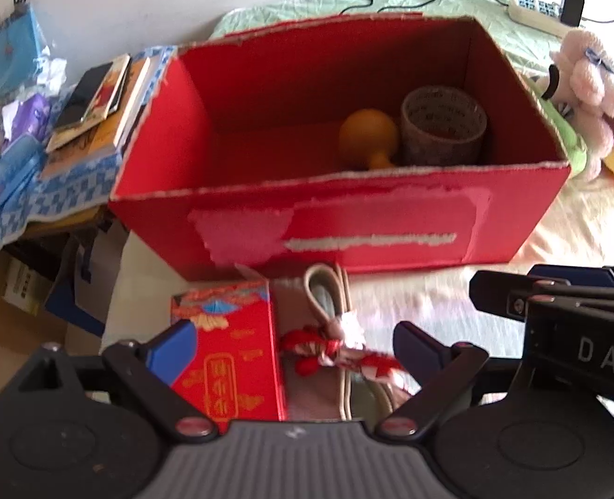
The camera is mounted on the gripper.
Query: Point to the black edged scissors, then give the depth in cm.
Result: black edged scissors not visible
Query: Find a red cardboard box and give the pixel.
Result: x=334, y=229
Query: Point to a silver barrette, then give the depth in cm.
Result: not in view
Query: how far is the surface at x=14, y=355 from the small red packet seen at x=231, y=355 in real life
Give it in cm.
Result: around 139.8 cm
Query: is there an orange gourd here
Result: yes
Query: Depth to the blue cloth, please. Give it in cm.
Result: around 47.1 cm
